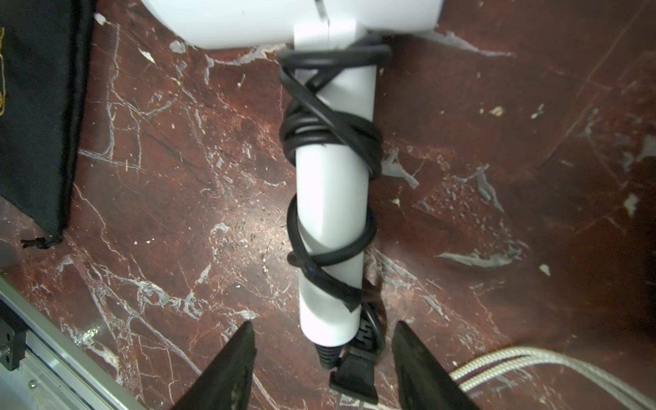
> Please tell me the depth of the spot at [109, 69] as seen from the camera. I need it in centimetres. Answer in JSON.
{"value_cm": 17.2}
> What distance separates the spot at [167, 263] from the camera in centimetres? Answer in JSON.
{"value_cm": 18.9}
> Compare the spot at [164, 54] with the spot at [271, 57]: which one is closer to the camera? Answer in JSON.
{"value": "spot at [271, 57]"}
